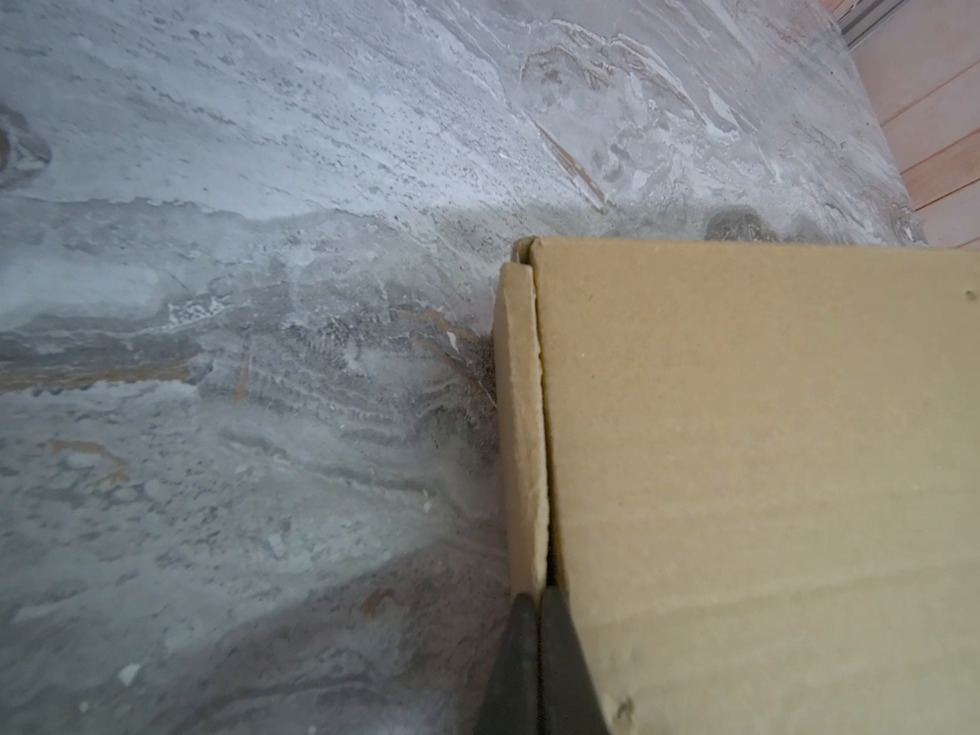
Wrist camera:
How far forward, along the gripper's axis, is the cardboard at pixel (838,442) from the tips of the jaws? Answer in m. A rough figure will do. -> 0.04 meters.
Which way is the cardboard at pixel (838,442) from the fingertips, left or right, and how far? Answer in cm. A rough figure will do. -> About 9 centimeters right, I think.
